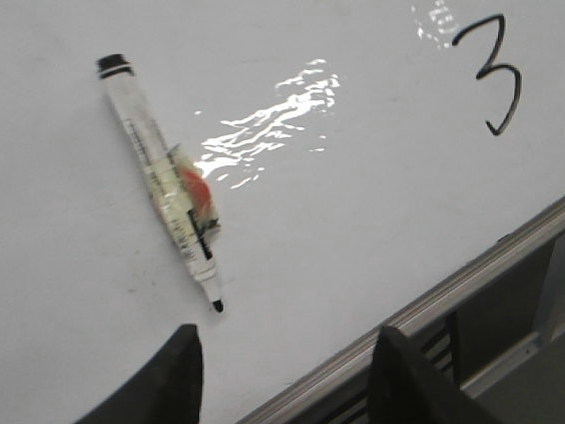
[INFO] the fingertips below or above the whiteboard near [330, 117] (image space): Below.
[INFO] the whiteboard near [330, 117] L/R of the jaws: Right.
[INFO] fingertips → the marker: 0.144 metres.
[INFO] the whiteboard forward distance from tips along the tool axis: 0.182 metres.
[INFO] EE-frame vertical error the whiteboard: Up: 0.029 metres.
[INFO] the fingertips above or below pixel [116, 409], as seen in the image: Above.
